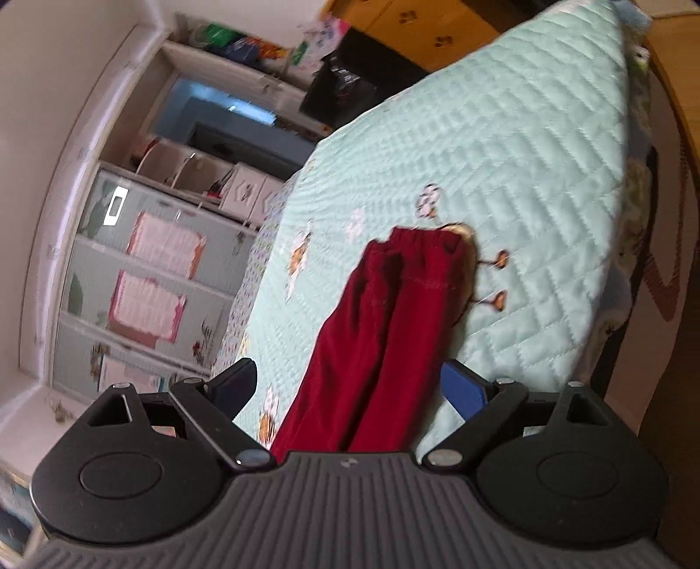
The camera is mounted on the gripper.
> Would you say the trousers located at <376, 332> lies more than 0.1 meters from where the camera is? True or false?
true
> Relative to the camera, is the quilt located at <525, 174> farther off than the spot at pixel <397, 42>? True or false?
false
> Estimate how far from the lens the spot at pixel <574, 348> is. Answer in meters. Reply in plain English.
Looking through the camera, the spot at pixel <574, 348> is about 0.114 meters away.
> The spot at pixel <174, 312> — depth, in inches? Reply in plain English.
Seen from the camera, the spot at pixel <174, 312> lies at a depth of 91.6 inches.
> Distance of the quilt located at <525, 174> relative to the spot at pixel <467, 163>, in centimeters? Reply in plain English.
In the real scene, the spot at pixel <467, 163> and the quilt located at <525, 174> are separated by 6.5 centimeters, point to point.
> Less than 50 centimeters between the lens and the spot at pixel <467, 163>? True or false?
true
